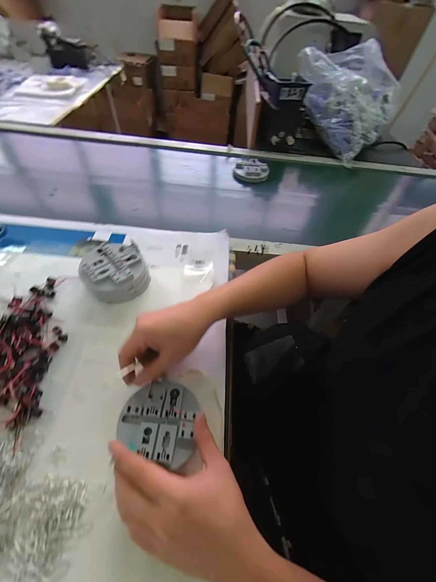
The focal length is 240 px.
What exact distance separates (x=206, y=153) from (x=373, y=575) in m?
1.020

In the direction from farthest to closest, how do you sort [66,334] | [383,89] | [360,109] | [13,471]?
[383,89] > [360,109] > [66,334] > [13,471]

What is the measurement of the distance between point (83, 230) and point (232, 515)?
535 mm

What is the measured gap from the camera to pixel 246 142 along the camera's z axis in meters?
2.245

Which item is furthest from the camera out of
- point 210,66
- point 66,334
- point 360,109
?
point 210,66

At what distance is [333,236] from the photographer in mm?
1176

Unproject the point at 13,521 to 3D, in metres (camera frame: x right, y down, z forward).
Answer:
(-0.212, 0.238, 0.252)

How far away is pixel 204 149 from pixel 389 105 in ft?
2.016

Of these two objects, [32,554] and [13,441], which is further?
[13,441]

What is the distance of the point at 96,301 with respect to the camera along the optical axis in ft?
1.368

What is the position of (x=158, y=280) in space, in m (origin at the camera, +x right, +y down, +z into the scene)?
(-0.111, -0.019, 0.451)

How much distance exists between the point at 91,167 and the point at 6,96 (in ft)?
1.339

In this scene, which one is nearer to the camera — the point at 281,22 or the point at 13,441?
the point at 13,441

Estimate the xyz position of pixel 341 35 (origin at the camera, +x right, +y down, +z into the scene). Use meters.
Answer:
(0.451, -0.936, 0.891)

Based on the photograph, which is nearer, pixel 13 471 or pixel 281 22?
pixel 13 471

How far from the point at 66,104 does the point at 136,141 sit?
0.389 metres

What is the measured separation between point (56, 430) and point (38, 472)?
0.042 meters

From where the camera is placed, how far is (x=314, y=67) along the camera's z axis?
79.6 centimetres

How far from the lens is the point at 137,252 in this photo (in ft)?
1.395

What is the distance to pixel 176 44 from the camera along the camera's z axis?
189.2 cm

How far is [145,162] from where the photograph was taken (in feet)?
2.748

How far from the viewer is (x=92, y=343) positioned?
376mm

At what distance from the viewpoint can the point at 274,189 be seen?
0.899 m
